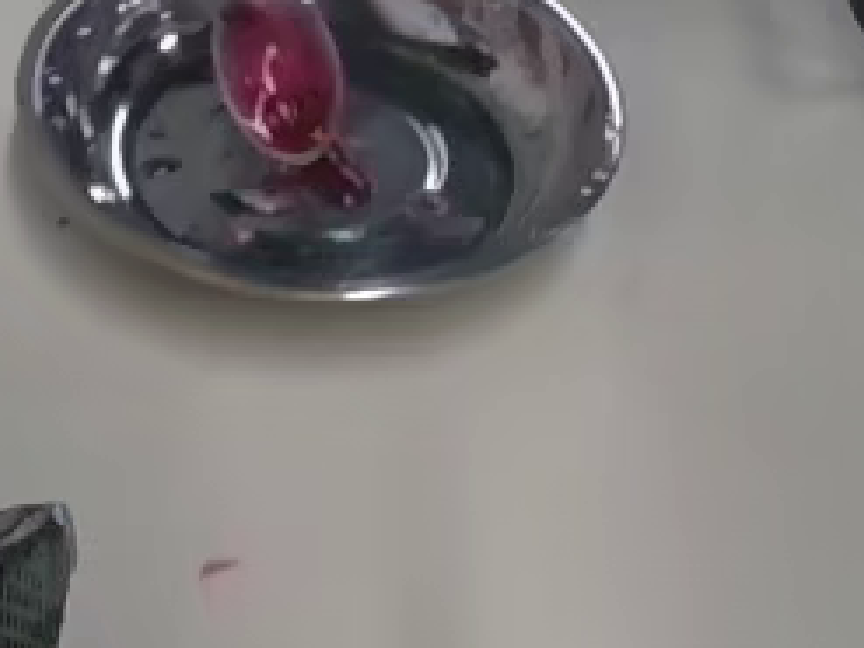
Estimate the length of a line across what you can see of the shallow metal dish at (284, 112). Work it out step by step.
Real size ≈ 14.0 cm
Endpoints: (22, 112), (620, 112)
Size in the image = 620 - 22 = 598 px
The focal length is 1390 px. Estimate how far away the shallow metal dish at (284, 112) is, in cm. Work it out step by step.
Depth = focal length · real size / size in the image = 1390 · 14.0 / 598 = 32.5 cm
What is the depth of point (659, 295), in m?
0.324
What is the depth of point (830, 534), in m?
0.282
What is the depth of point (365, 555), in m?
0.269
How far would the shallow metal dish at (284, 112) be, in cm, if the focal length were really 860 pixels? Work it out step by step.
Depth = focal length · real size / size in the image = 860 · 14.0 / 598 = 20.1 cm
